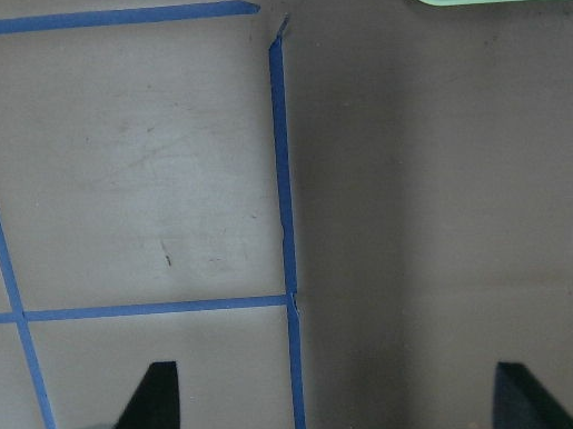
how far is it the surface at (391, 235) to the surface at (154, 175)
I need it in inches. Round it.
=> About 8 inches.
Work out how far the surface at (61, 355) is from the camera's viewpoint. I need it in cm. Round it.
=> Estimated at 48 centimetres.
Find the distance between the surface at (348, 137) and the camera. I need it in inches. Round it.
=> Its depth is about 16 inches.
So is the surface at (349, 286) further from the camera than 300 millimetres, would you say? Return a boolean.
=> true
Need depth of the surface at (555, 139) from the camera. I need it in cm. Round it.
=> Around 41 centimetres.
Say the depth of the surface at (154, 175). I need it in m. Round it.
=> 0.42 metres or so.
